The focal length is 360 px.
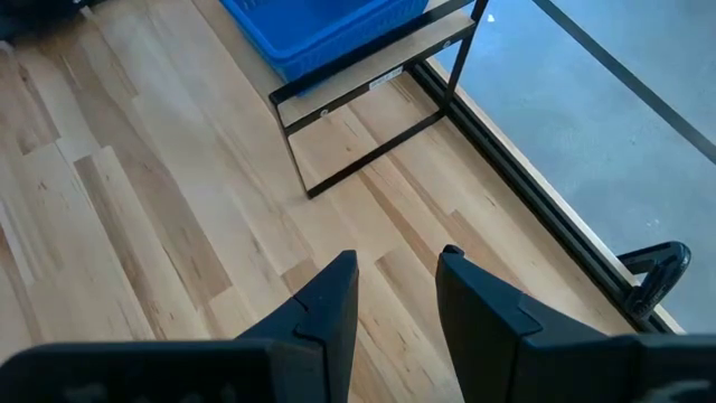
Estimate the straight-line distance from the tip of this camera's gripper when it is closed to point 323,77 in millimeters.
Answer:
193

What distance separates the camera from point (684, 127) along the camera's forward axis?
1527 mm

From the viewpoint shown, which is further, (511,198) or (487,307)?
(511,198)

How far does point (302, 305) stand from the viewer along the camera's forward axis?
7.0 cm

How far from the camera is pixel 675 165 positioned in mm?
1452

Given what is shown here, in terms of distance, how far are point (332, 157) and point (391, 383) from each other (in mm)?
255

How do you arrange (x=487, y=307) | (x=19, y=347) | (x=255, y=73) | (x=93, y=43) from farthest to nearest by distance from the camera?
(x=93, y=43), (x=19, y=347), (x=255, y=73), (x=487, y=307)

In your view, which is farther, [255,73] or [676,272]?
[676,272]

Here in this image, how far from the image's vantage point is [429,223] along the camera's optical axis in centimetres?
41.4

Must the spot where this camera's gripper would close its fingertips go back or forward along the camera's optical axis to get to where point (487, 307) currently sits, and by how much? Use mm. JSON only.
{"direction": "back", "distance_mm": 38}

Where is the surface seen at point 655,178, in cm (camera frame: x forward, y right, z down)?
(142.6, 114.0, -9.3)

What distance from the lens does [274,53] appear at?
222mm

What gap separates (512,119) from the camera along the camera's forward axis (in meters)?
1.507

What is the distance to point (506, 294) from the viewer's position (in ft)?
0.247

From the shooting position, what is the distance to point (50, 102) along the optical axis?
17.78 inches

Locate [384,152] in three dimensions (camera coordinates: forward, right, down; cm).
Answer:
(44.3, 2.1, -6.0)

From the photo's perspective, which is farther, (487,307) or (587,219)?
(587,219)

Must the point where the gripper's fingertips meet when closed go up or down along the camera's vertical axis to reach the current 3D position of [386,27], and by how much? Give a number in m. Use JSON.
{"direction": "up", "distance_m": 0.150}

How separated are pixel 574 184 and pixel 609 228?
204 millimetres

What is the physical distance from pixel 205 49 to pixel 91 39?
0.156 metres

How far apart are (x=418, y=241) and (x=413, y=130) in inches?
5.59

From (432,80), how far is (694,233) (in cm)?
146.4

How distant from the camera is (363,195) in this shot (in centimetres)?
42.4

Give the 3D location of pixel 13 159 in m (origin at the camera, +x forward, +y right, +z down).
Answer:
(0.422, -0.415, -0.050)

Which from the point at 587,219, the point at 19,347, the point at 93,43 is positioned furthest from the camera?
the point at 587,219

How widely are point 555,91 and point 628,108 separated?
12.45 inches

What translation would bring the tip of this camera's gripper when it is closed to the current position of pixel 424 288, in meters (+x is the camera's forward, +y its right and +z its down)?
(0.279, 0.051, 0.073)
